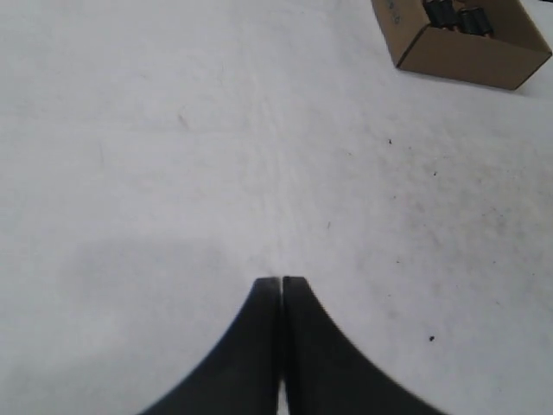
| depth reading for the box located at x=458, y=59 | 0.373 m |
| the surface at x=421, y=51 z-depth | 0.363 m |
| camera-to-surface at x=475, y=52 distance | 0.371 m |
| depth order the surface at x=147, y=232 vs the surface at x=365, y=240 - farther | the surface at x=365, y=240 |
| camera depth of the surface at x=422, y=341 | 0.246 m |
